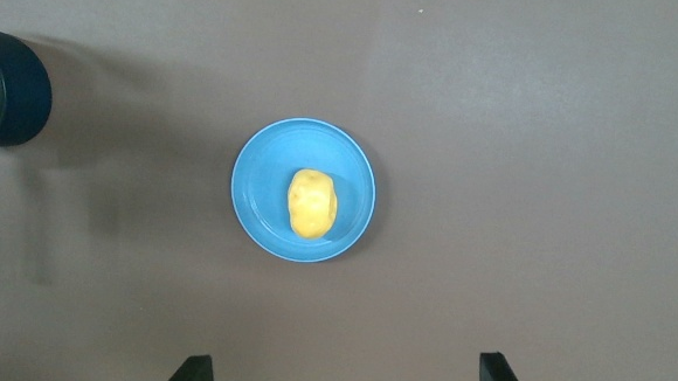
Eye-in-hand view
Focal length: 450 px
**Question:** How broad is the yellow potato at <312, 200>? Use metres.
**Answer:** The real width of the yellow potato at <312, 200> is roughly 0.063 m.

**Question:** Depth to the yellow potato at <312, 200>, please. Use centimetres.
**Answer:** Along the camera's viewing axis, the yellow potato at <312, 200> is 58.0 cm out.

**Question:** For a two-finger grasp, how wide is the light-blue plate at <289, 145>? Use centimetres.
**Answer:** The physical width of the light-blue plate at <289, 145> comes out to 19.7 cm.

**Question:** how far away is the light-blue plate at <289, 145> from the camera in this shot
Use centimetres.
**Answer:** From the viewpoint of this photo, the light-blue plate at <289, 145> is 62.0 cm away.

